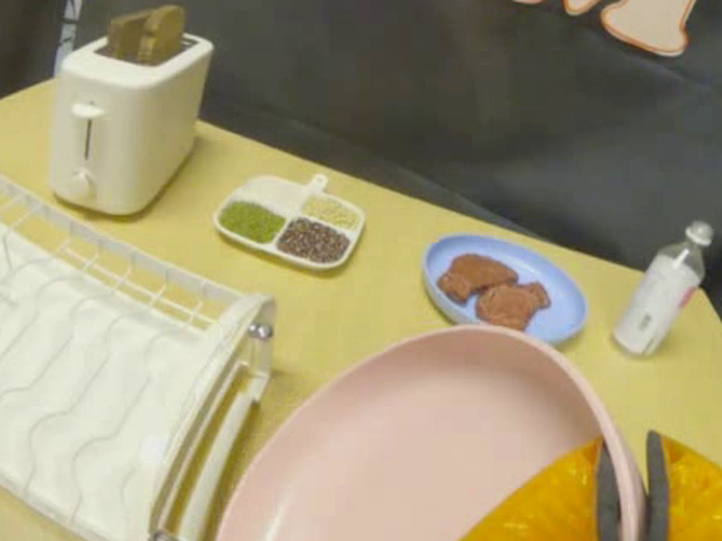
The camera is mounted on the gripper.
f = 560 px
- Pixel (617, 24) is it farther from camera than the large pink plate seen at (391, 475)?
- Yes
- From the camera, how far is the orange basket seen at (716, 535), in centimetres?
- Approx. 8.0 cm
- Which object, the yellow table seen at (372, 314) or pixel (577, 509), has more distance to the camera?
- The yellow table seen at (372, 314)
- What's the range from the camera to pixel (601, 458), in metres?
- Approx. 0.117 m
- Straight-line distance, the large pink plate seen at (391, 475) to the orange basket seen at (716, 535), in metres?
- Approx. 0.170 m
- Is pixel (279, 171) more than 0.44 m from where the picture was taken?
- Yes
